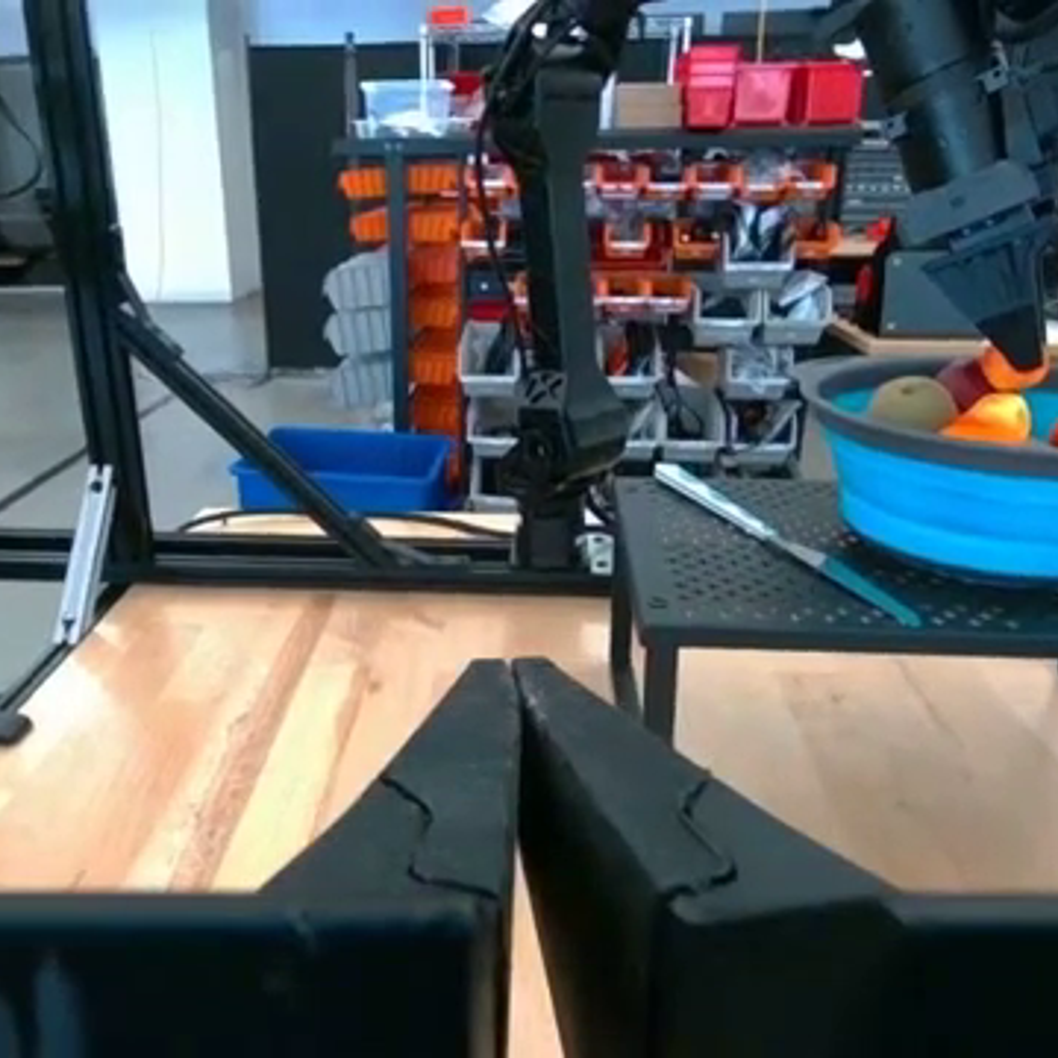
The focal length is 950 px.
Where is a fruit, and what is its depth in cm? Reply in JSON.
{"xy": [915, 395], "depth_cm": 51.6}
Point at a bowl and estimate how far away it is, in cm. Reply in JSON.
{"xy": [1000, 512], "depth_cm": 43.5}
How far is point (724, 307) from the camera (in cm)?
226.5
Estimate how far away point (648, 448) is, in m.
2.381
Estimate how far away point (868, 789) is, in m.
0.544
